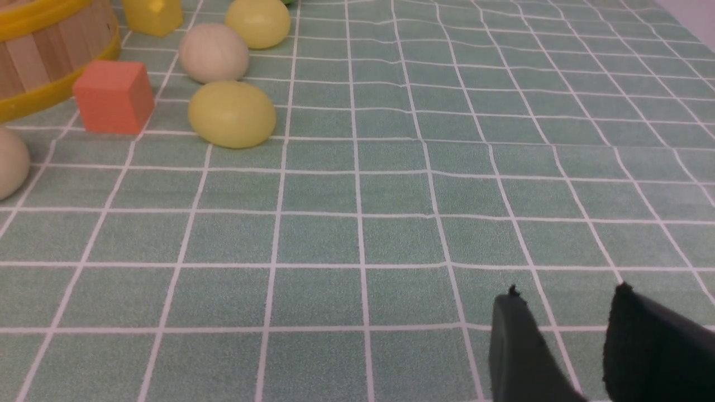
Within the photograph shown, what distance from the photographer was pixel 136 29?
452 millimetres

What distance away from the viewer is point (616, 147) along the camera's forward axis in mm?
375

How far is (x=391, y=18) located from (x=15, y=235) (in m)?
0.382

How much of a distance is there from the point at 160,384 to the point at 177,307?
40 millimetres

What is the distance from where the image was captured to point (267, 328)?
244 mm

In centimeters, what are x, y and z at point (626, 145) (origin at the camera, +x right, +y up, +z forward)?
(19.2, 4.8, 37.8)

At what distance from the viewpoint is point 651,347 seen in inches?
3.71

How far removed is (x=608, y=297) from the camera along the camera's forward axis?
0.273m

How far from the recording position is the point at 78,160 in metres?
0.322

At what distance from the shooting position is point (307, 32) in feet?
1.568

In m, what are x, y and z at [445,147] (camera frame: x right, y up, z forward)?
(0.055, 0.045, 0.361)

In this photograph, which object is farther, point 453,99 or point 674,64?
point 674,64

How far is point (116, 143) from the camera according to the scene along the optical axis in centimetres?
33.7

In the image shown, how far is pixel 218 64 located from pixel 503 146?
0.219 m

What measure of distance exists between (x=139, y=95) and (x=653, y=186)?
1.149ft

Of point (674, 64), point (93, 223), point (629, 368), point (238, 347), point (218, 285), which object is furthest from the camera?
point (674, 64)

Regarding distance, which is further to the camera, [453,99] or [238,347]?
[453,99]

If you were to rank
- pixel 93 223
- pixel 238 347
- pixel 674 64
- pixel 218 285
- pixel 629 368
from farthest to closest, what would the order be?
pixel 674 64
pixel 93 223
pixel 218 285
pixel 238 347
pixel 629 368

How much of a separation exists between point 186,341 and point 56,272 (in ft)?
0.272

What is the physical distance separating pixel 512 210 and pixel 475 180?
0.034 m

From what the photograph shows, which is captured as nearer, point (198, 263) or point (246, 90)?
point (198, 263)

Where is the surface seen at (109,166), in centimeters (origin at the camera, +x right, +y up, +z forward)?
(-16.3, 2.8, 32.0)

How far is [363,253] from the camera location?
28.3 centimetres
